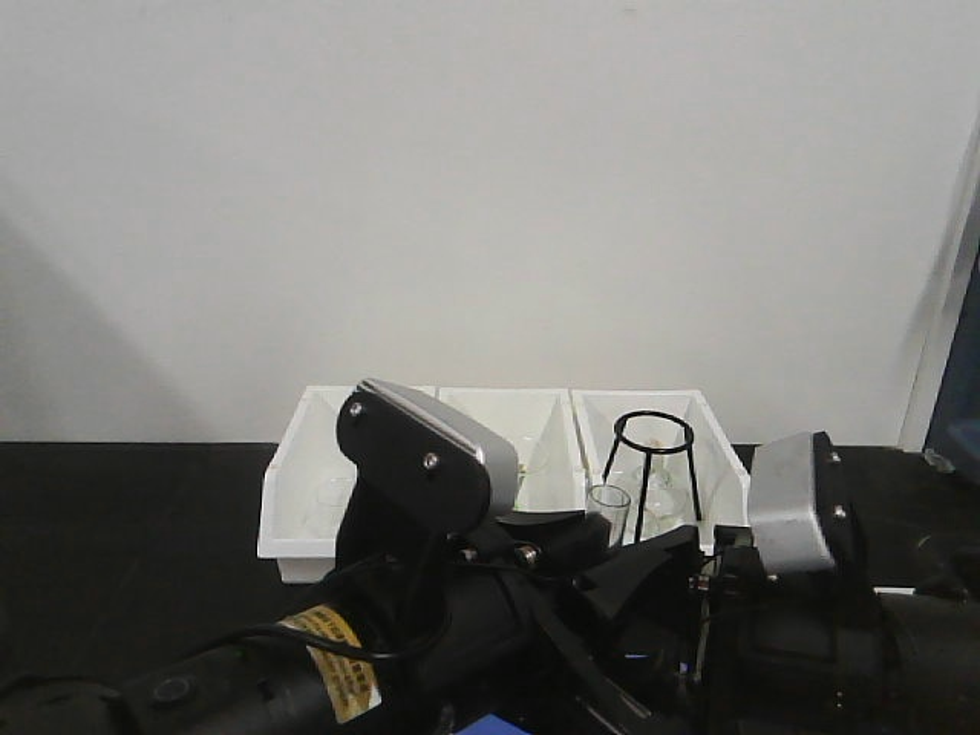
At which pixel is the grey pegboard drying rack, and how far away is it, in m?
(944, 325), 0.908 m
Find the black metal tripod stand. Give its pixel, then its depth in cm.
(619, 434), 89.9 cm
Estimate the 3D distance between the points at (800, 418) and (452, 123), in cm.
58.3
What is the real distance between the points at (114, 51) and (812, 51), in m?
0.746
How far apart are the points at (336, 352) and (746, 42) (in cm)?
58.8
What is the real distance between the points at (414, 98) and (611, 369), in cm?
40.1
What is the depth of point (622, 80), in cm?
81.4
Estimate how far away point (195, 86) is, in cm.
82.4
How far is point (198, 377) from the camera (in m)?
0.967
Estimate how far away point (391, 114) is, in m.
0.832
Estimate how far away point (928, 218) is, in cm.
87.5
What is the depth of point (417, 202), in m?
0.872
